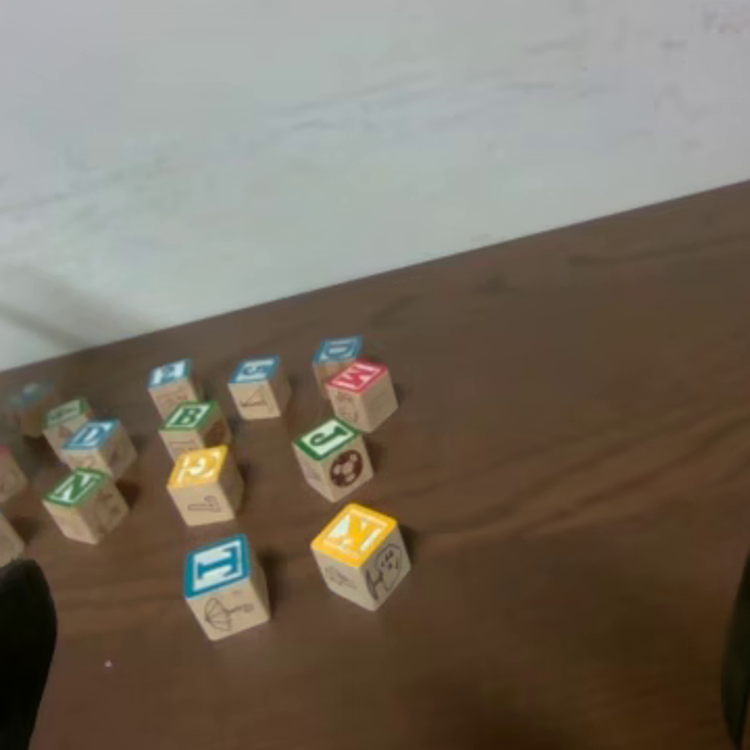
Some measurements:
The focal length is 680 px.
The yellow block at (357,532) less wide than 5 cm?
yes

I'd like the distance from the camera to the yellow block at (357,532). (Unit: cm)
30.1 cm or so.

